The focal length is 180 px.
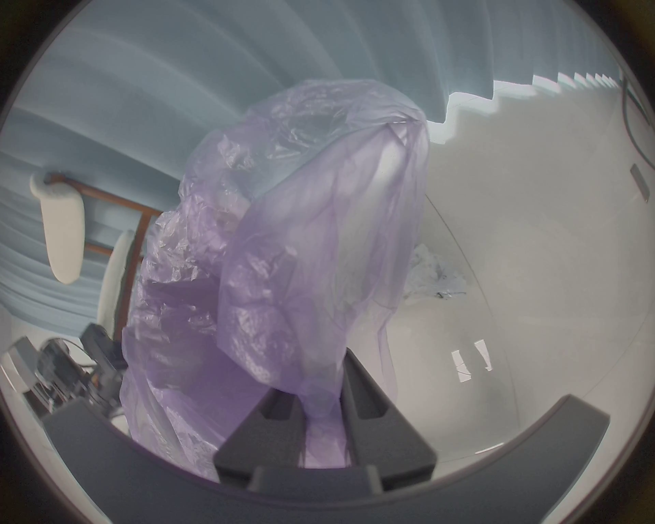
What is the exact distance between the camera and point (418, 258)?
289mm

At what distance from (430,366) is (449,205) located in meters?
0.325

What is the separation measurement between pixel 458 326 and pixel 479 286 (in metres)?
0.084

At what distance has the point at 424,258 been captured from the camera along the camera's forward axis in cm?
28.7

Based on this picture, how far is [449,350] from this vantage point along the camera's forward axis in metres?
0.260

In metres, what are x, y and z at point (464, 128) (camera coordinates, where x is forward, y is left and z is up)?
(0.311, -0.358, 0.349)

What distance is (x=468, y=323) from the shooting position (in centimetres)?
25.4

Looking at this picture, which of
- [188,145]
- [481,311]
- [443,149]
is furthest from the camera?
[443,149]

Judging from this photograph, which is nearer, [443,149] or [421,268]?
[421,268]

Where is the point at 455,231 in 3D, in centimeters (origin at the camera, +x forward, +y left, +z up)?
(30.3, -25.9, 6.4)

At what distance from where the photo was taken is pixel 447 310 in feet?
0.925

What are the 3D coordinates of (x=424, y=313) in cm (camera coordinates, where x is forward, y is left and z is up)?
(30.3, -18.8, -9.7)

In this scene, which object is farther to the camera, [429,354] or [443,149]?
[443,149]

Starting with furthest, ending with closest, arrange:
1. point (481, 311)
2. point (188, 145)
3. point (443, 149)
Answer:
1. point (443, 149)
2. point (188, 145)
3. point (481, 311)

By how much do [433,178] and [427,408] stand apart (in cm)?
48.6

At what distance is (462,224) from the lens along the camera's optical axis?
296 millimetres

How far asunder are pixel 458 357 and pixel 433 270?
0.552ft

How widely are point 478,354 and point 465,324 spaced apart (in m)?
0.061

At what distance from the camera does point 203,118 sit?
266 mm

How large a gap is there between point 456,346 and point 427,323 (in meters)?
0.069

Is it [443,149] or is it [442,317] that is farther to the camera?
[443,149]

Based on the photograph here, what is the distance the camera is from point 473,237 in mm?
279

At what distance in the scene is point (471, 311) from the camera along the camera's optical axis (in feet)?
0.840
